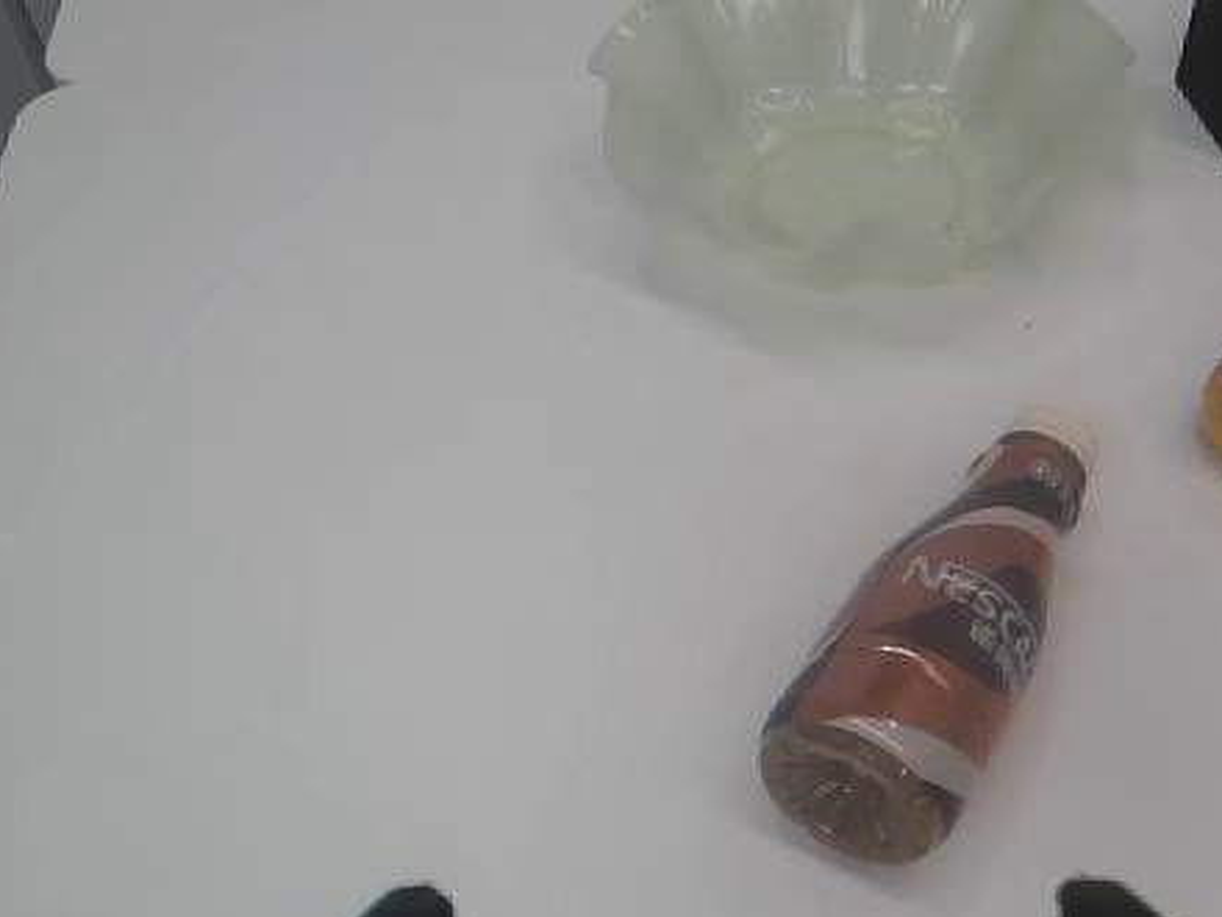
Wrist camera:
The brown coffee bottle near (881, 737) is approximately 5.4 centimeters in width.
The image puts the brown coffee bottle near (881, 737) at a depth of 34.7 centimeters.
